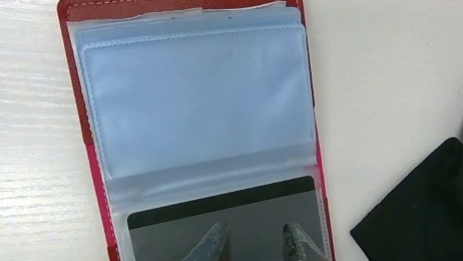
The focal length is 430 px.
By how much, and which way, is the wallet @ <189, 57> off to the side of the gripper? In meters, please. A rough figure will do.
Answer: 0.03 meters left
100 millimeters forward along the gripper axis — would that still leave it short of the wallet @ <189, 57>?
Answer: no
